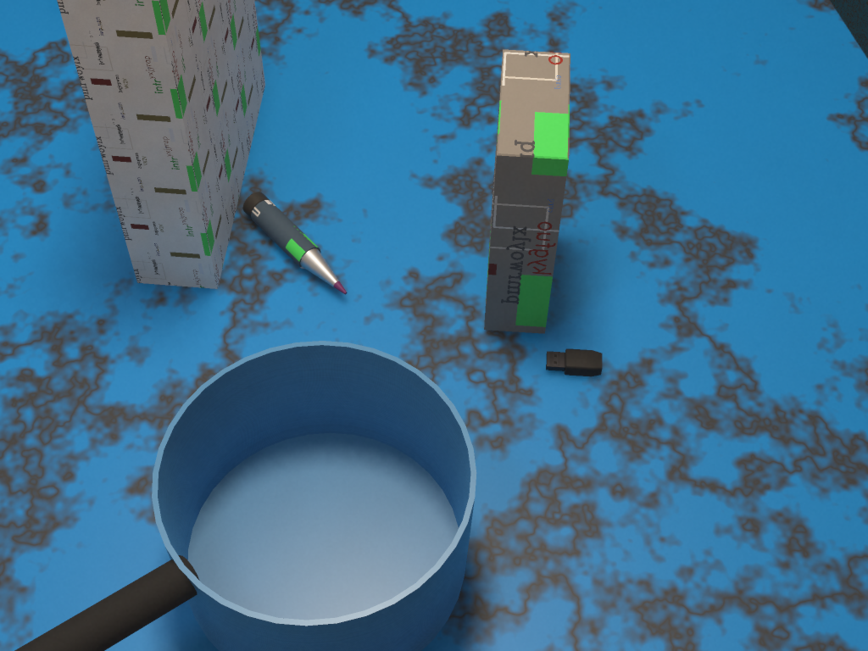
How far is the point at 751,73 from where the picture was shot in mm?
999

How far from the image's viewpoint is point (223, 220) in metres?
0.871

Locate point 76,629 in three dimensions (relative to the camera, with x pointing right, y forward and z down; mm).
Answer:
(-170, 617, 145)

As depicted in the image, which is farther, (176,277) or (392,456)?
(176,277)

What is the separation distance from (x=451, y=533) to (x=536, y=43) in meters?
0.433

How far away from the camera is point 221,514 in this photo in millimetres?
766

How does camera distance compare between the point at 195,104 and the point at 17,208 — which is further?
the point at 17,208

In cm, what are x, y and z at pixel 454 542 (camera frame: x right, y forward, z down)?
(1.1, 65.7, 11.0)

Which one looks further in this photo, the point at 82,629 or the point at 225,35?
the point at 225,35

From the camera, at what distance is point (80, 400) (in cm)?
81.7

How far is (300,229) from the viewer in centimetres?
90.2

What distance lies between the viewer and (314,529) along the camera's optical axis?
76.2 cm

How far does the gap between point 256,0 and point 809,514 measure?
589 mm

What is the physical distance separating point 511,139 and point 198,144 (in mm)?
195

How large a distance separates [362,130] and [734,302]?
0.299 m

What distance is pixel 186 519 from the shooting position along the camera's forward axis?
0.744 m

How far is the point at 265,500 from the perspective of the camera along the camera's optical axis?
77.2 centimetres
